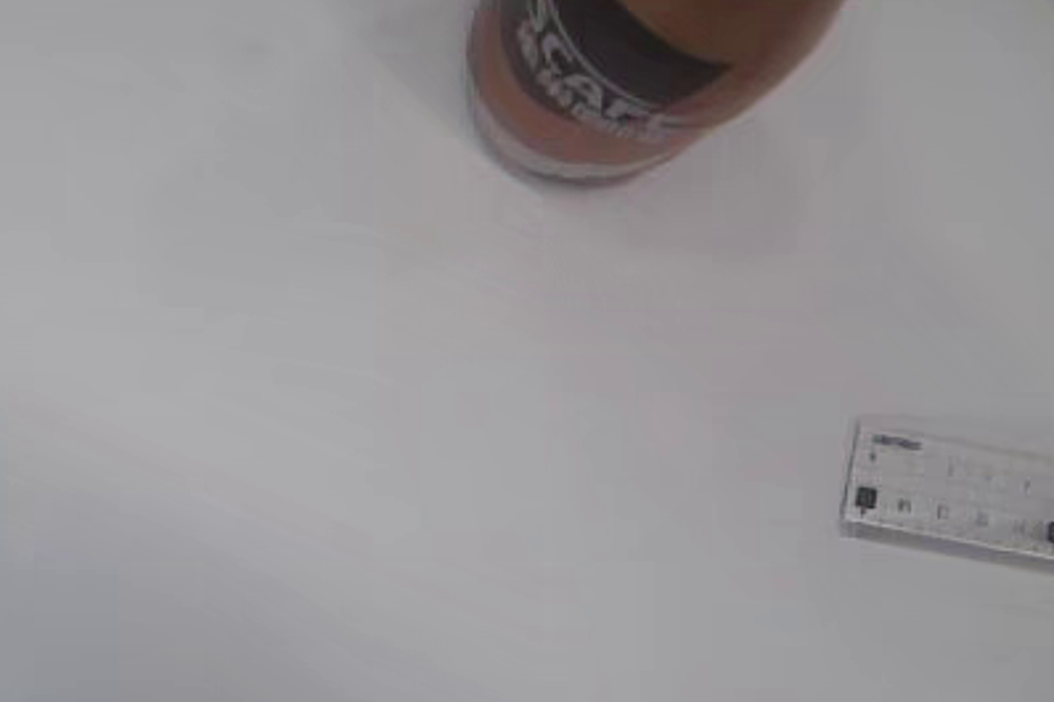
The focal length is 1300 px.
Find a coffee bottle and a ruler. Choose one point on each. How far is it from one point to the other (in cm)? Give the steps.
Coffee bottle: at (652, 30), depth ~ 22.5 cm
Ruler: at (1023, 507), depth ~ 33.3 cm
Gap across the image ~ 14.4 cm
Depth gap = 33.3 - 22.5 = 10.8 cm
Straight-line distance = sqrt(gap across the image**2 + depth gap**2) = sqrt(14.4**2 + 10.8**2) = 18.0 cm
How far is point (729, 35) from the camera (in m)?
0.22
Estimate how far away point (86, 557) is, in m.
0.29
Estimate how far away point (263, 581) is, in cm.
30.1
